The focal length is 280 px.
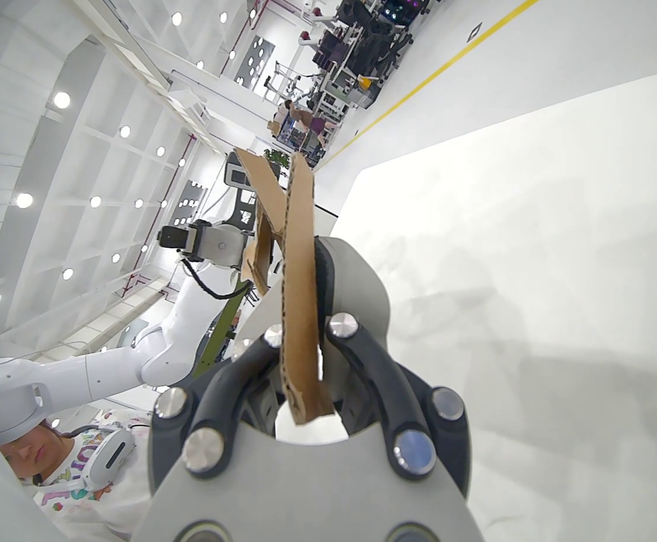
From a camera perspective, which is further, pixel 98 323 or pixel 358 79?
pixel 98 323

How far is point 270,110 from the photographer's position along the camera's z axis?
3.755 meters

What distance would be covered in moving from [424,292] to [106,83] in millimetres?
5134

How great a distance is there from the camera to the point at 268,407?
0.081 meters

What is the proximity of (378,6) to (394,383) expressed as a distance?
4095mm

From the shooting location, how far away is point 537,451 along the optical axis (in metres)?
0.152

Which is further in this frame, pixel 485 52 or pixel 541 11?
pixel 485 52

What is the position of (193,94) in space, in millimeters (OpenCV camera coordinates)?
(-1884, -2469, 3624)

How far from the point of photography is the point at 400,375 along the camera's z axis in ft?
0.239

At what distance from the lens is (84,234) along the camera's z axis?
4.574 meters

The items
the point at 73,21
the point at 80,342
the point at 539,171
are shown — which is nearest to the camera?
the point at 539,171

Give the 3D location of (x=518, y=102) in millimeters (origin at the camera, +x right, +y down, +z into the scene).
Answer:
(858, -761, 1159)

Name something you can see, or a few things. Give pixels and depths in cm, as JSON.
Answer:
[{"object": "carton", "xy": [299, 234], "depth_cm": 10.5}]

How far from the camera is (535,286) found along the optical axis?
0.190m

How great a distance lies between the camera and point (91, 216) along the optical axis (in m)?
4.545

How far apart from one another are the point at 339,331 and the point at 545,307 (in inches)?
6.59

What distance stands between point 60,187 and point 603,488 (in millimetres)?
5607

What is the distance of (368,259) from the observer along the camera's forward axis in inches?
18.40
